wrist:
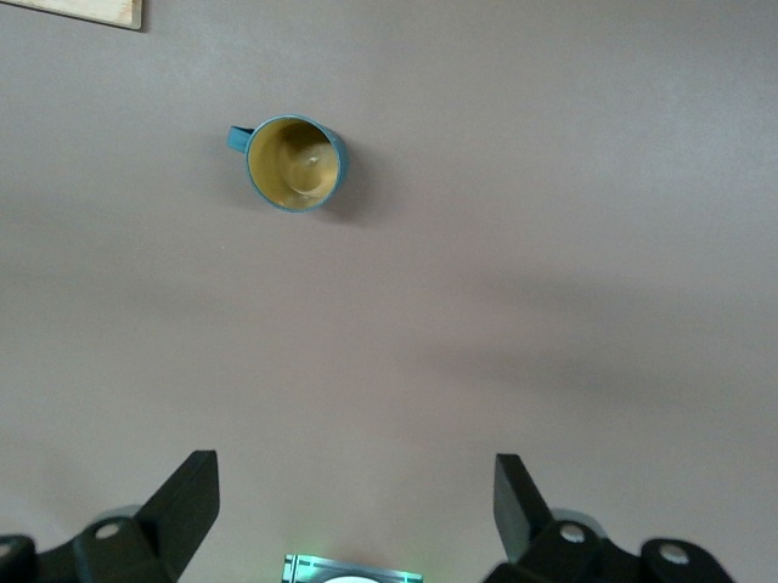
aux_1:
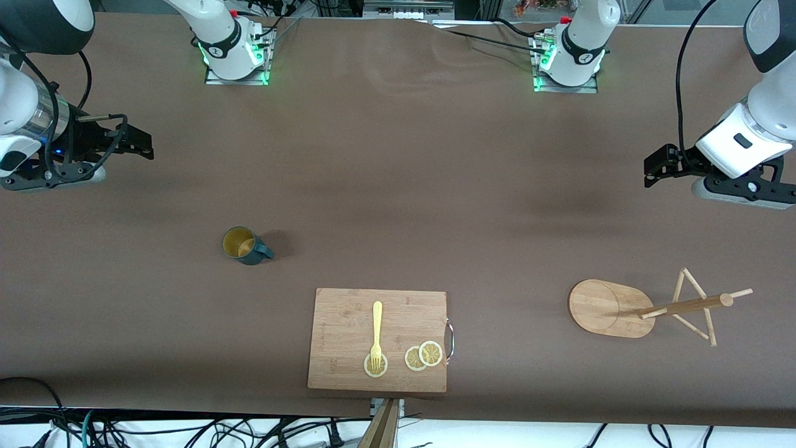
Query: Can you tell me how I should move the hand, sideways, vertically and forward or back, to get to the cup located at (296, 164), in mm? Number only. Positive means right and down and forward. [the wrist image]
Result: [-87, -156, 350]
